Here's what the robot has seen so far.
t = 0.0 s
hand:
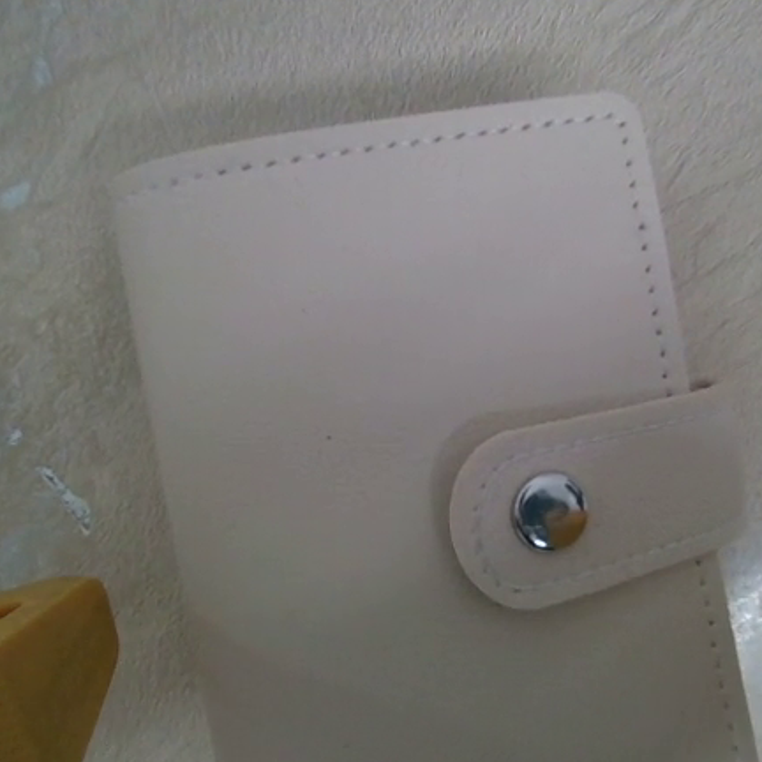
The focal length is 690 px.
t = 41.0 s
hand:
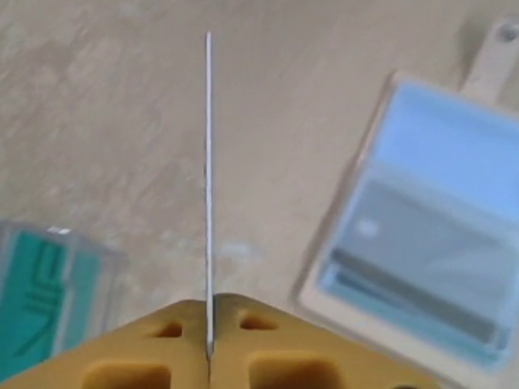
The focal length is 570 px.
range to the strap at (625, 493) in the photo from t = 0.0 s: 3 in.
